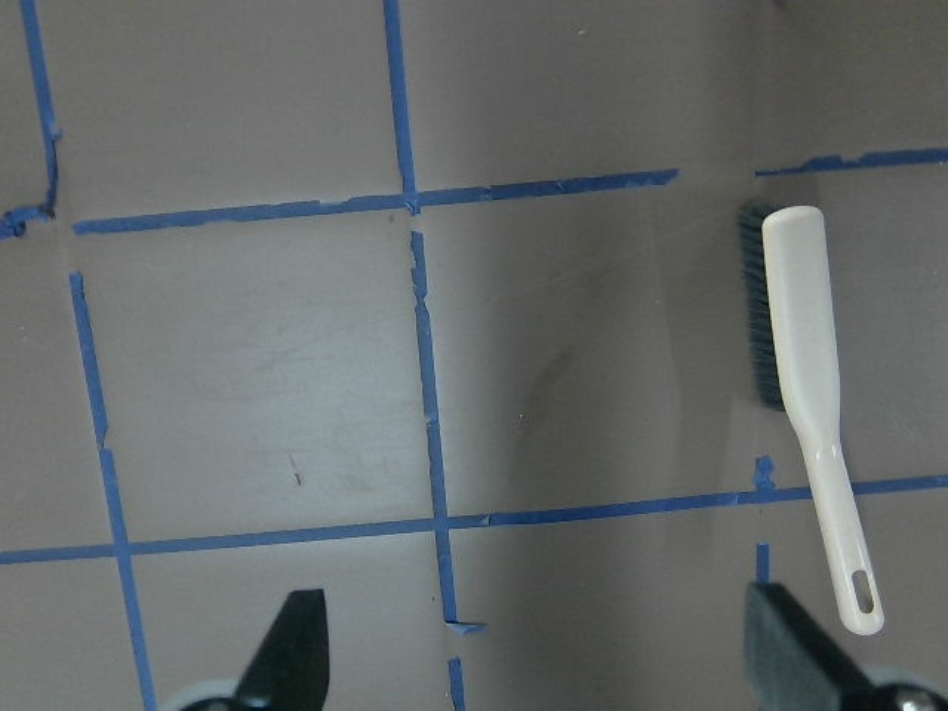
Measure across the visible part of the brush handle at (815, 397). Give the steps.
Physical span: about 27.6 cm
Opposite edges: (787, 209), (851, 630)
Apparent span = sqrt((851 - 787)^2 + (630 - 209)^2) = 426 px
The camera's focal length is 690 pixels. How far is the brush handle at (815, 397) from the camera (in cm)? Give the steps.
Distance = focal length * physical span / apparent span = 690 * 27.6 / 426 = 44.7 cm
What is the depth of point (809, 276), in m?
0.438
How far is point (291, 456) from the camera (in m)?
0.517
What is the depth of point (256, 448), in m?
0.516
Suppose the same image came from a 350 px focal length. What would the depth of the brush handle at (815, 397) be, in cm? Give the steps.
Distance = focal length * physical span / apparent span = 350 * 27.6 / 426 = 22.7 cm
